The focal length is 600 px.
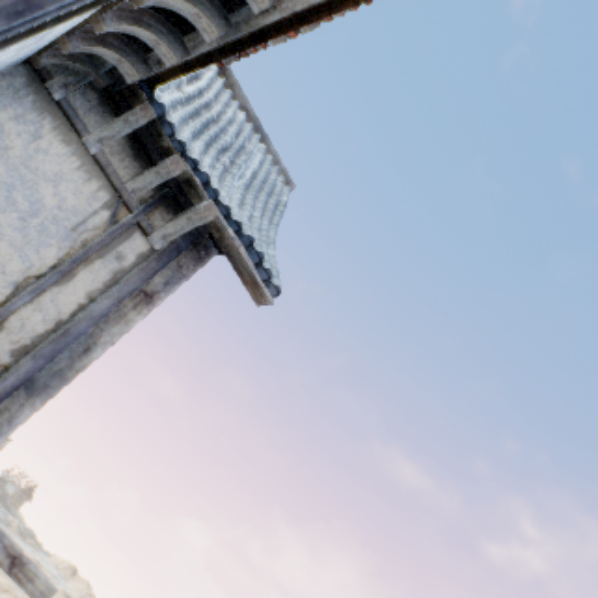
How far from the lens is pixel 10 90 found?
14.9 ft

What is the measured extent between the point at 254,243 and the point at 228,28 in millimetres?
2402

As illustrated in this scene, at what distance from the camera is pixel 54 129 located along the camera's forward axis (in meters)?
4.77

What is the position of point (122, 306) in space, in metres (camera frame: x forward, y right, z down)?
(5.20, -1.57, 0.04)

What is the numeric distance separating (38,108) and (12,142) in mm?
370

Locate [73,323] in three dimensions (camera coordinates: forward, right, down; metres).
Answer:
(4.82, -1.85, 0.18)

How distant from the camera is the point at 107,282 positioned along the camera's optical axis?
16.6 feet

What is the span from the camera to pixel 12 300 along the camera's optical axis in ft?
14.9

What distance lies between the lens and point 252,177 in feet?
24.6

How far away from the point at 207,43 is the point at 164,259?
206cm

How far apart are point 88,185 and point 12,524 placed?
80.3 meters

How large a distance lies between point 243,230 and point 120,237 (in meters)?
1.16

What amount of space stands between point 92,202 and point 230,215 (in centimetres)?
122

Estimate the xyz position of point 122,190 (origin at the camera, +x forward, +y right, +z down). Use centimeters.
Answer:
(513, -157, -97)

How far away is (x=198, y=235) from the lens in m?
5.65

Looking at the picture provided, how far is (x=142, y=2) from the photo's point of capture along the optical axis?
11.1 feet

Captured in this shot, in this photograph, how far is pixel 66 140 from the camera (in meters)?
4.83

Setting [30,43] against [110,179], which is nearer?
[30,43]

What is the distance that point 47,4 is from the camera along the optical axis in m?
2.34
